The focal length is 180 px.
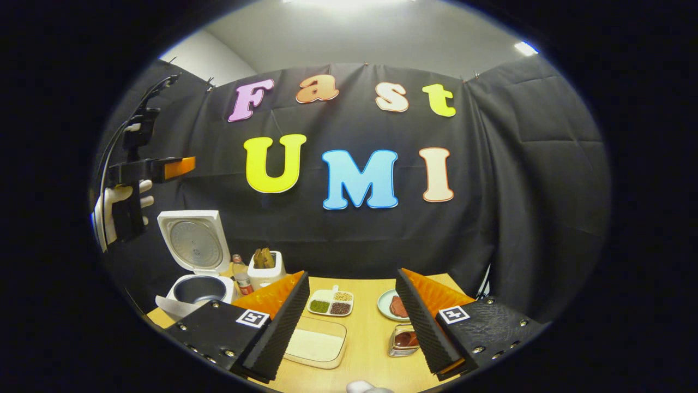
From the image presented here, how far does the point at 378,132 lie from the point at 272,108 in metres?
0.580

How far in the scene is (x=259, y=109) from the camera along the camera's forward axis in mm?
752

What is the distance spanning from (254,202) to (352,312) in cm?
70.1

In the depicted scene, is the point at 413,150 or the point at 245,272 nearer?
the point at 245,272

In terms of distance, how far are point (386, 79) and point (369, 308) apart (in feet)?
4.150

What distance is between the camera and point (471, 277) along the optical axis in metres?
0.718

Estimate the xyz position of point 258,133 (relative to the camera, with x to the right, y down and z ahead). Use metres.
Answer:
(-0.475, -0.388, 0.758)

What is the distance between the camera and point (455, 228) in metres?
0.784

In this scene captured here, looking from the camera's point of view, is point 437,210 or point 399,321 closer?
point 399,321

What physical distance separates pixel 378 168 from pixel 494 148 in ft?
2.295

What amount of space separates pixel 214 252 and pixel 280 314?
0.505 m

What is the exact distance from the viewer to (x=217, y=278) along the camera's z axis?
15.17 inches

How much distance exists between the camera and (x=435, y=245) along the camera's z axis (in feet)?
2.587

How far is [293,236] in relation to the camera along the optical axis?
79.0cm

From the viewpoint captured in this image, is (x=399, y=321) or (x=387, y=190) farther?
(x=387, y=190)

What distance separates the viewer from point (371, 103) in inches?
30.76

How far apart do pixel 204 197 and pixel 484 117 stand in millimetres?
1741

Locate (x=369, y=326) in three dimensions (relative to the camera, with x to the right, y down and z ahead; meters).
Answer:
(0.060, 0.440, 0.403)

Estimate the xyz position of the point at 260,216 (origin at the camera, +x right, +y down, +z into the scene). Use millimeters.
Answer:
(-442, 93, 782)

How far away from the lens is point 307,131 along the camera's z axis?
0.768 m

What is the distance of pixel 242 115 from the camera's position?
2.439 feet
